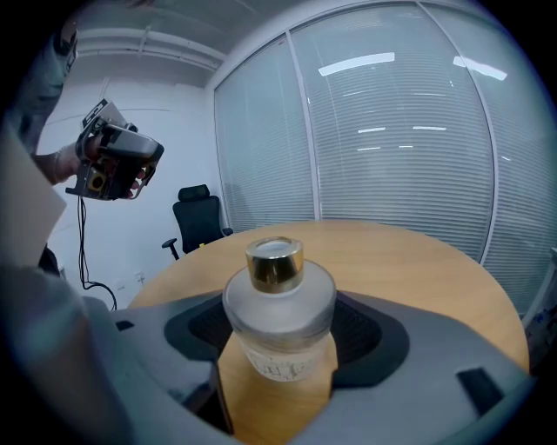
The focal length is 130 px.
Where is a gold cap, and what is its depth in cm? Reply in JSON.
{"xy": [275, 260], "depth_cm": 6.1}
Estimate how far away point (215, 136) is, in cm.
125.6
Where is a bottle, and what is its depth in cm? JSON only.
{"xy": [279, 302], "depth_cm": 6.3}
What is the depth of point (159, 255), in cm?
110.9
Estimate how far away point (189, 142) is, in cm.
123.1
